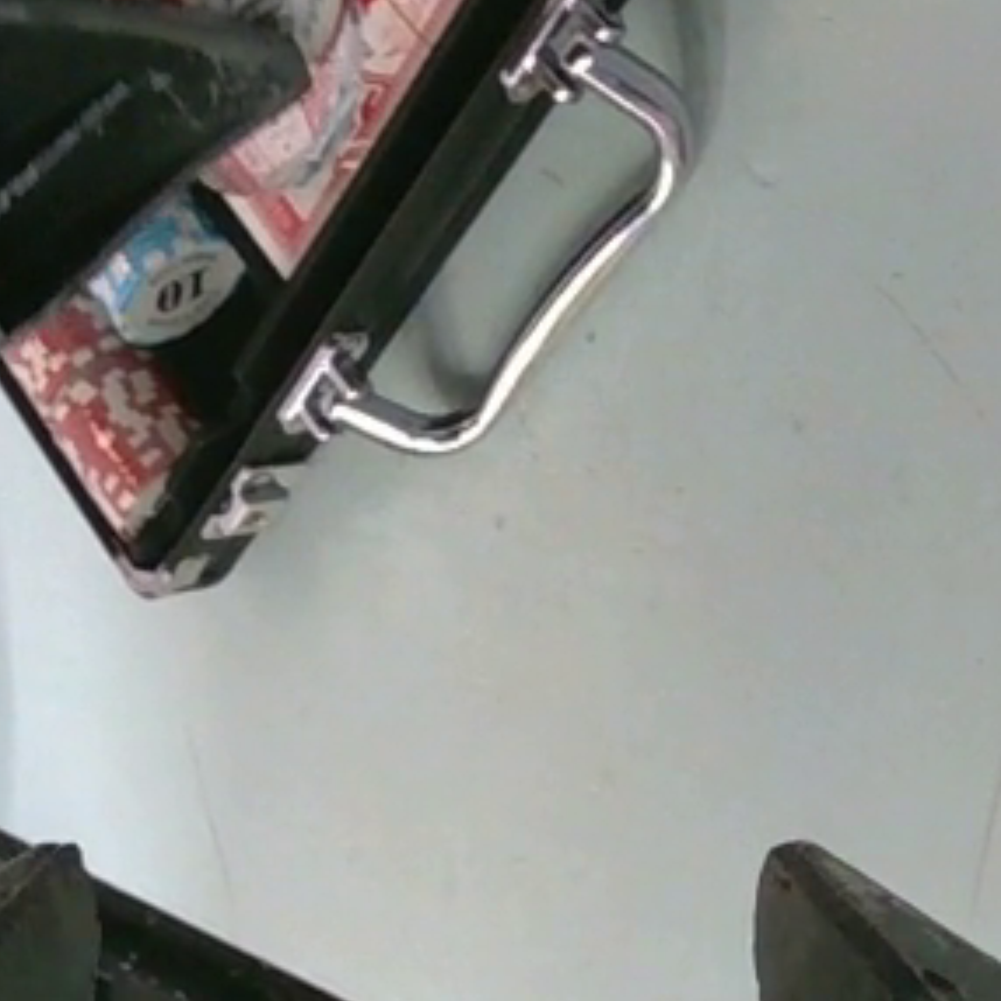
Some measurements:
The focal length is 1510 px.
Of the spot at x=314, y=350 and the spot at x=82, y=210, the spot at x=82, y=210 is higher.
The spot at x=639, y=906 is 0.000 m above the table.
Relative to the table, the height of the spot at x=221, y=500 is 0.035 m.
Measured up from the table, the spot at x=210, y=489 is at 0.037 m.
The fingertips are 0.194 m off the table.
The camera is 0.297 m above the table.
